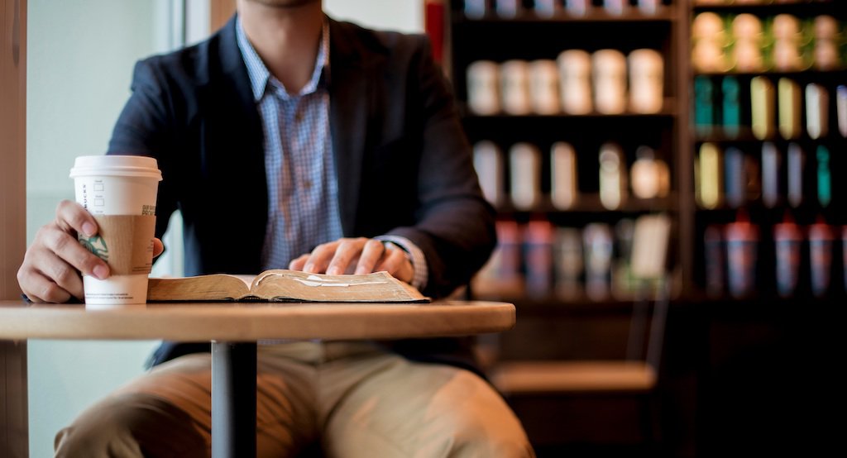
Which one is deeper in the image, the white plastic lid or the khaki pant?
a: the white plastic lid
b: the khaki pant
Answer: b
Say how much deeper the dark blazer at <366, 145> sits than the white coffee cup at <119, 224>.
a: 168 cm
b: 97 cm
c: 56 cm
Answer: c
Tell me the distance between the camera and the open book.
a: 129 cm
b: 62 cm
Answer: a
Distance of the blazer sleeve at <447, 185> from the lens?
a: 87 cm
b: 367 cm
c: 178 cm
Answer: c
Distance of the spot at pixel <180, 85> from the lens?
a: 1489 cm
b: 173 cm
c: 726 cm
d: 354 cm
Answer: b
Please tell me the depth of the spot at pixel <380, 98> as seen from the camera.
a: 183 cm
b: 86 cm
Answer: a
